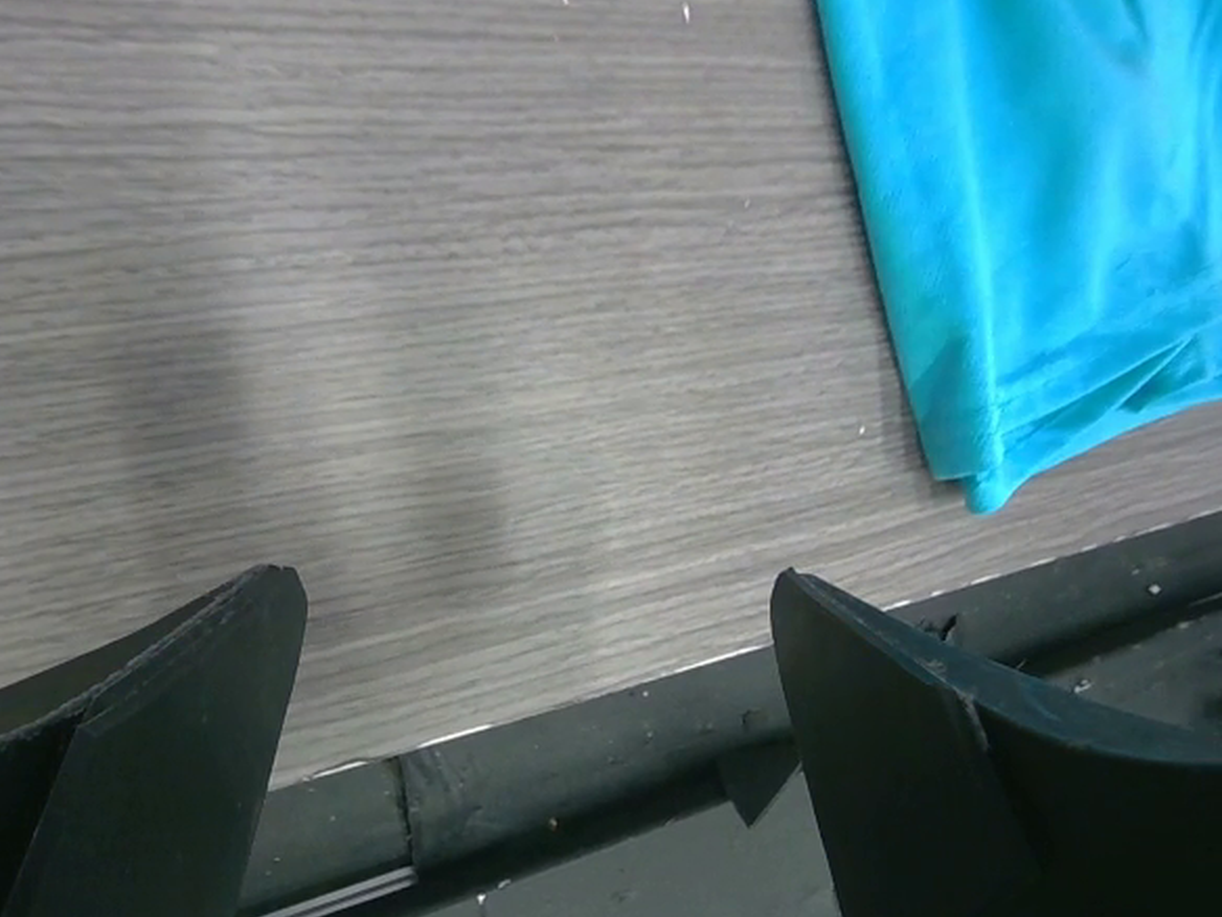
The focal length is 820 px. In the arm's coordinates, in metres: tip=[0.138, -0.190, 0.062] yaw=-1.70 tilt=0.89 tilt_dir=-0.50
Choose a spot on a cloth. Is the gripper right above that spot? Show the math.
Cloth: at (1034, 139)
Where the gripper would land: (448, 558)
Offset right in the picture ≈ 0.177 m
Offset up in the picture ≈ 0.120 m
Picture right, in the arm's axes = (cos(yaw), sin(yaw)) = (cos(-1.70), sin(-1.70)) = (-0.129, -0.992)
Picture up, in the arm's axes = (-sin(yaw), cos(yaw)) = (0.992, -0.129)
Move = offset right · picture right + offset up · picture up = 0.177 · (-0.129, -0.992) + 0.120 · (0.992, -0.129) = (0.096, -0.191) m
Goal = tip + move = (0.138, -0.190) + (0.096, -0.191) = (0.234, -0.381) m
Distance to move = √(0.096² + (-0.191)²) = 0.214 m
Lined up (within 0.02 m)? 0.214 ≥ 0.02, so no
